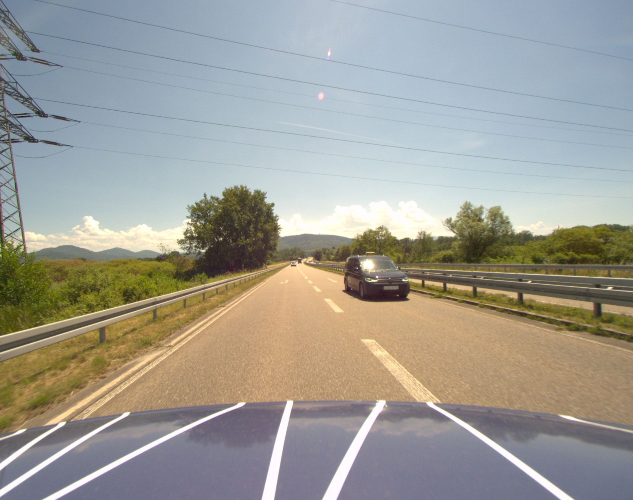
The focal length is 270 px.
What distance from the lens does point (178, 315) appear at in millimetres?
7976

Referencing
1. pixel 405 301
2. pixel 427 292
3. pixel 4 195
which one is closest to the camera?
pixel 405 301

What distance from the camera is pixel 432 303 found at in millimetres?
10694

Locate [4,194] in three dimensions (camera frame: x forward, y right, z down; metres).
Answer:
(17.70, -22.55, -4.05)

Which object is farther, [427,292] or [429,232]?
[429,232]

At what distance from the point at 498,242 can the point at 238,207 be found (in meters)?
41.8

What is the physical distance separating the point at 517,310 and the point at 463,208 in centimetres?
4716

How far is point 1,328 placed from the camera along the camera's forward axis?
670 centimetres

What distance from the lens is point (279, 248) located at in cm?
6148

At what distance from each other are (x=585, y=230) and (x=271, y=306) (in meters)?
45.3

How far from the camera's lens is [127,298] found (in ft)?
37.2

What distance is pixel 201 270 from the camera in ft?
149

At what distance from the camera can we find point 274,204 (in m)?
54.5

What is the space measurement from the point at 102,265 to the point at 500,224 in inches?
2445

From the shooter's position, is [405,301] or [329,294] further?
[329,294]

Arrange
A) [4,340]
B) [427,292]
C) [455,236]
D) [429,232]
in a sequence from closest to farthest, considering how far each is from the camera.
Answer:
[4,340] → [427,292] → [455,236] → [429,232]

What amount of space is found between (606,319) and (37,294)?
1966cm

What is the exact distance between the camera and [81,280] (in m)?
13.0

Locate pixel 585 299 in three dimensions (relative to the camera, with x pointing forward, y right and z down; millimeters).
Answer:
(6459, 5756, 1086)

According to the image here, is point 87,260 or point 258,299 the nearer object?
point 258,299

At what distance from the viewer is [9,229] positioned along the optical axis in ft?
58.3

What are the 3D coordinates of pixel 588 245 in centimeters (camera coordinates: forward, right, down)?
(3436, 3055, -34)

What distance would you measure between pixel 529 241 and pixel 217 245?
2137 inches
